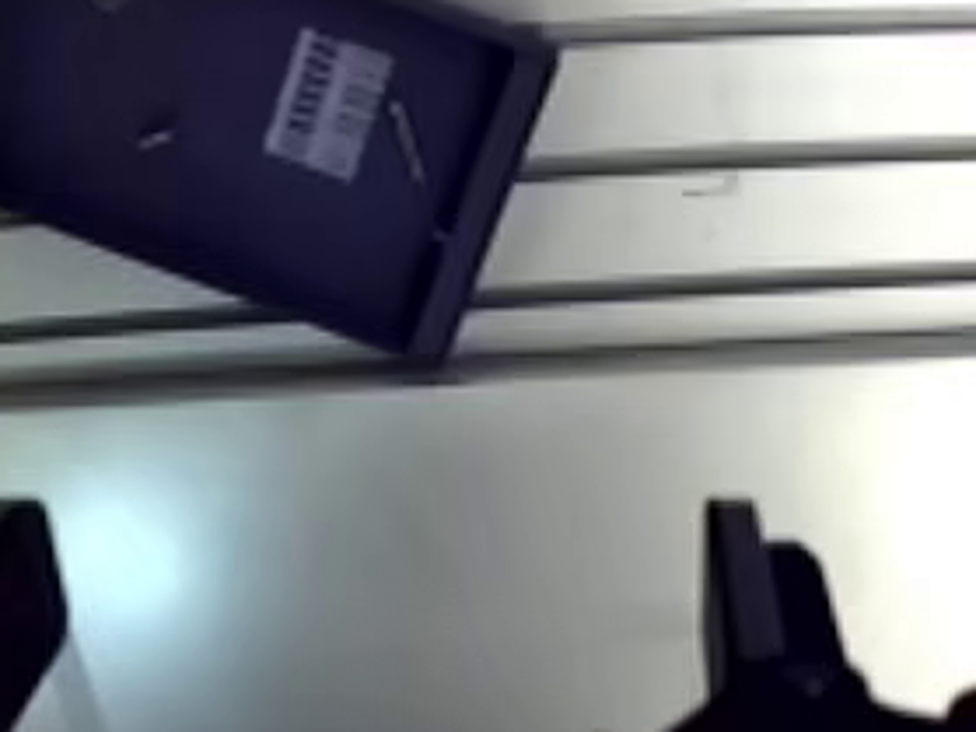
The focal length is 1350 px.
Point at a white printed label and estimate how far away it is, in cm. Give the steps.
Pixel: (337, 75)
Opposite edges: (308, 165), (349, 42)
Span in pixels = √((349 − 308)² + (165 − 42)²) = 130 px
True span ≈ 4.9 cm
Distance = focal length × true span / span in pixels = 1350 × 4.9 / 130 = 50.9 cm
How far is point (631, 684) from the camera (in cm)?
57.5
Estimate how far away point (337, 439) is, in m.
0.533
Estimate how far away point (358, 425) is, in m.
0.530
